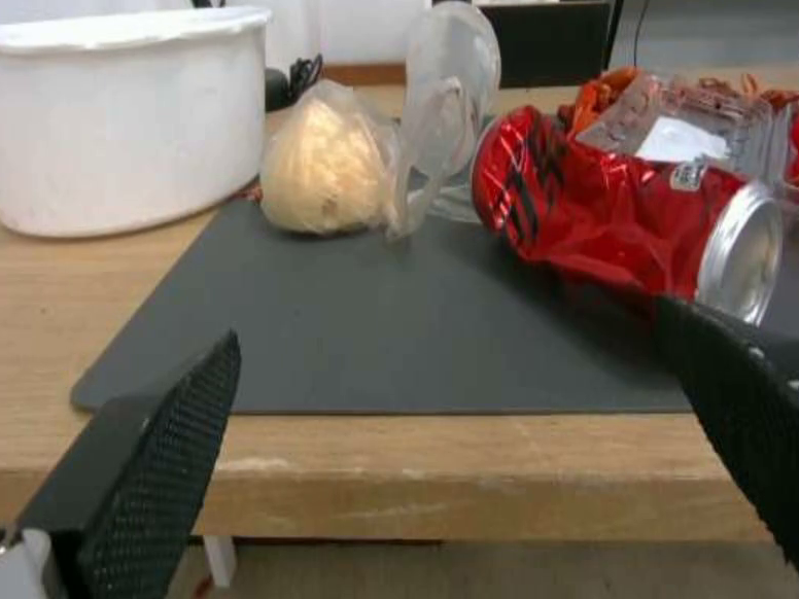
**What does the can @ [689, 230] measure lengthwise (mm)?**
141 mm.

